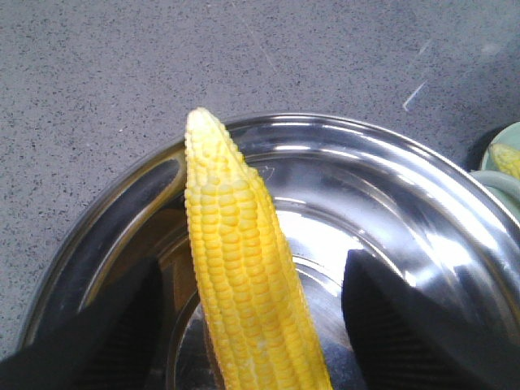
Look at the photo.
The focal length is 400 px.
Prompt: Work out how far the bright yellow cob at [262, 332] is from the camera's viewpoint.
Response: Around 15.2 cm

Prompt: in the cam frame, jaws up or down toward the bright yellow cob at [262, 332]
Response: Down

